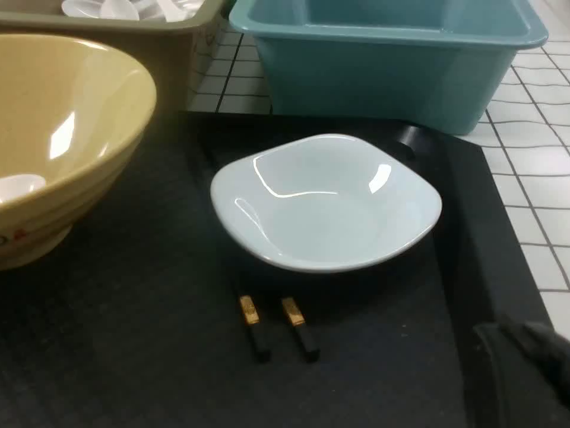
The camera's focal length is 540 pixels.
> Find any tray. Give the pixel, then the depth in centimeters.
x=100, y=332, 29 centimeters
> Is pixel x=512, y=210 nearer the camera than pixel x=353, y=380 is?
No.
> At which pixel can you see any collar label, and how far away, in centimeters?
Not in frame.
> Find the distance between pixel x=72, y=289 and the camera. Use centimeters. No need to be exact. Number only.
32
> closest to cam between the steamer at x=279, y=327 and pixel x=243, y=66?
Steamer not visible.
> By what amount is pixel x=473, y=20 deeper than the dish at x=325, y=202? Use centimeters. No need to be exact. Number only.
19
